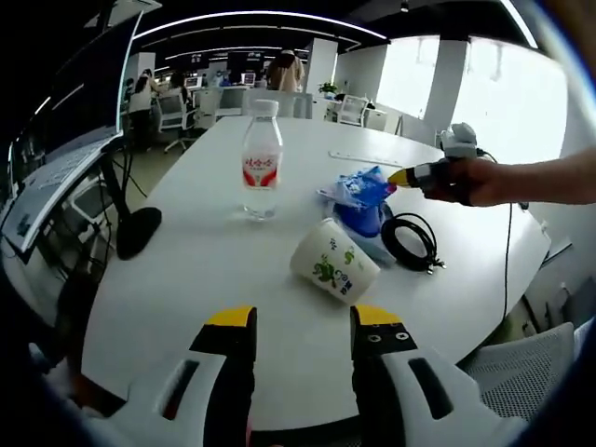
> Using depth, how far is point (x=249, y=239) from point (x=250, y=77)? No need to be exact.
3.39 meters.
> What depth does the camera see point (x=390, y=83) at? No need to be exact.
3.17 meters.
> what depth is point (x=394, y=299) at
No need to be exact.
0.22 meters.
> What is the depth value of point (x=223, y=299)? No need to be exact.
0.19 meters.
